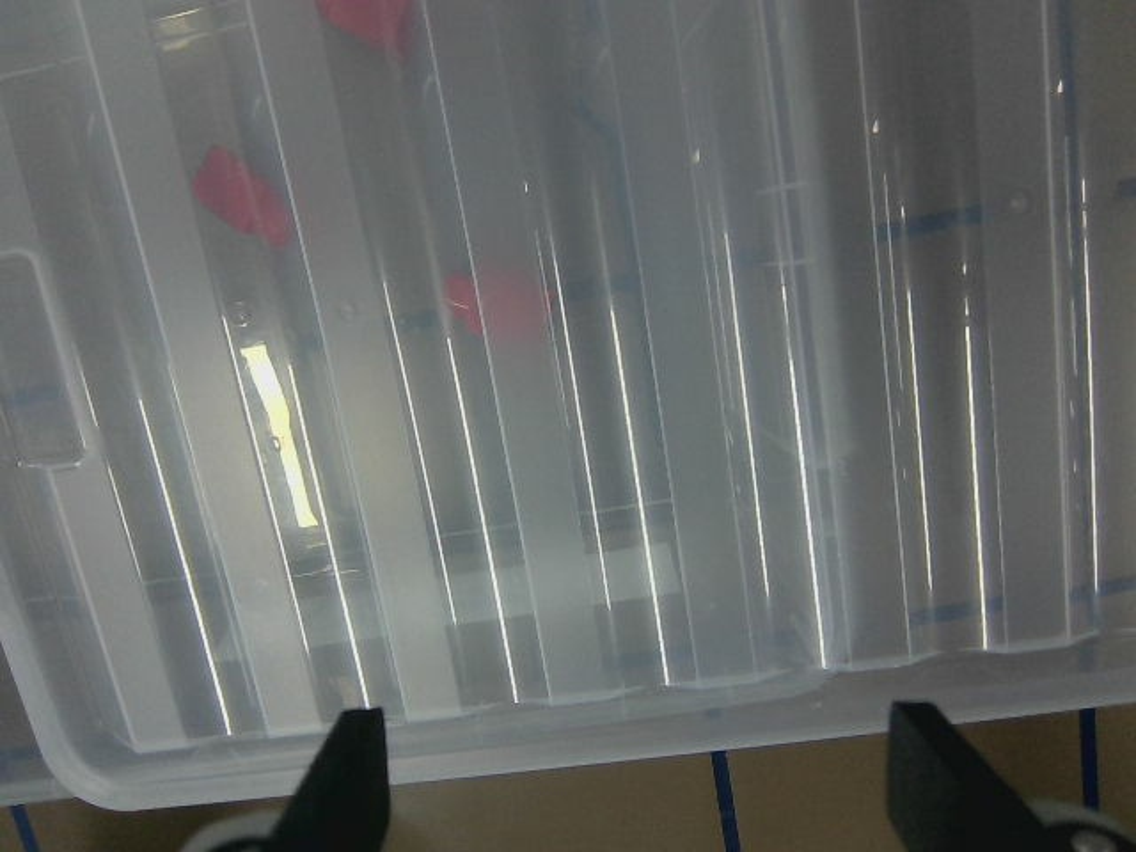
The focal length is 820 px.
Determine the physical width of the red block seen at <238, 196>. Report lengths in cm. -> Just about 2.1 cm.
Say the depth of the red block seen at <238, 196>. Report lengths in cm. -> Close to 30.8 cm.
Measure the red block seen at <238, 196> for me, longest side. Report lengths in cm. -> About 4.1 cm.
